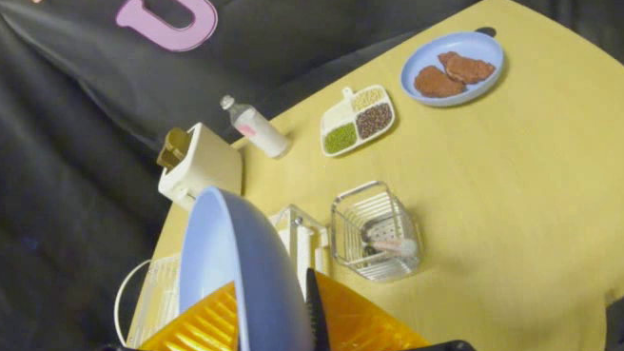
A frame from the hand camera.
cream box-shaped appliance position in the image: (x=199, y=166)
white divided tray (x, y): (x=358, y=120)
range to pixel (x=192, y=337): 9 cm
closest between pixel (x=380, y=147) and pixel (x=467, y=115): pixel (x=467, y=115)
